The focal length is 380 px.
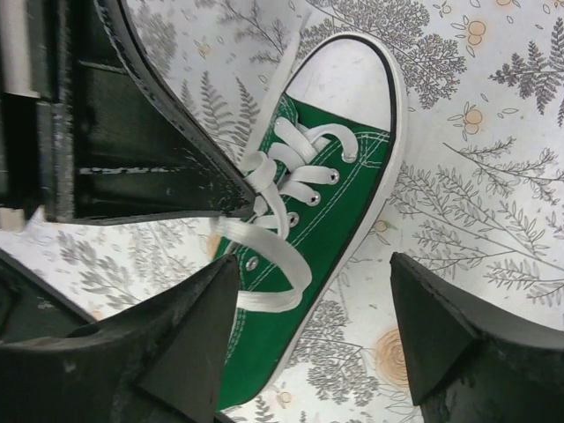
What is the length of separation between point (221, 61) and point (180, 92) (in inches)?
1.68

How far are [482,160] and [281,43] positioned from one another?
16.9 centimetres

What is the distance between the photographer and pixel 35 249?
361 millimetres

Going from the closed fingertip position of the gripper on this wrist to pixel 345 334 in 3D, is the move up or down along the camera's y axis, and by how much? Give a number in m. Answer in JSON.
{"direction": "down", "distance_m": 0.065}

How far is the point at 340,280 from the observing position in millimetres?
263

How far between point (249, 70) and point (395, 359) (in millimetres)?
235

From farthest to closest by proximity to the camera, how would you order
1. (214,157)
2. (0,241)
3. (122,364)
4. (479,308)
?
(0,241), (214,157), (479,308), (122,364)

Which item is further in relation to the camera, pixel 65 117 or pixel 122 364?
pixel 65 117

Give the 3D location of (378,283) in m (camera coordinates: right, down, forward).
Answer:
(0.066, 0.049, 0.254)

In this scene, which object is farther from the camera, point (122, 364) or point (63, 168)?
point (63, 168)

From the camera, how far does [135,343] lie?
7.1 centimetres

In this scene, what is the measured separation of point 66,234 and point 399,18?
12.77 inches

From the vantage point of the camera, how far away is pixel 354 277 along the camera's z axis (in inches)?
10.23

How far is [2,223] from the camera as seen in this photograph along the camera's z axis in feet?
0.441

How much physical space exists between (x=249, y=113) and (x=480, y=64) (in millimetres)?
166

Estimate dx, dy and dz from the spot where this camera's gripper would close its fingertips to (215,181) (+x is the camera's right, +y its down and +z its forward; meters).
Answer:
(-0.043, -0.034, 0.032)

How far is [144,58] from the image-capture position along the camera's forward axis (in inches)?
6.09

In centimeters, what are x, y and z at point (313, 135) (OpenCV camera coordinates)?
(1.9, -4.5, 22.7)

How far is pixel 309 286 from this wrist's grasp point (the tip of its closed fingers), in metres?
0.093

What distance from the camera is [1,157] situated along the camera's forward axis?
13.0 centimetres

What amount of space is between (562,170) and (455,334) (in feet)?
0.664

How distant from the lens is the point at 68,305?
345 mm

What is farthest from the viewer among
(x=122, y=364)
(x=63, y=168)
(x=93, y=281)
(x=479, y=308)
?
(x=93, y=281)

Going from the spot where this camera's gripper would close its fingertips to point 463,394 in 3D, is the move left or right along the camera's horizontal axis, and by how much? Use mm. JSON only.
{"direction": "right", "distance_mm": 24}

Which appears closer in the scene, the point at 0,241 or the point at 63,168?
the point at 63,168

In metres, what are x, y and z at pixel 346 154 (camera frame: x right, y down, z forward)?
(0.039, -0.034, 0.225)

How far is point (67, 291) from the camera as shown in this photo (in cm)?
34.5
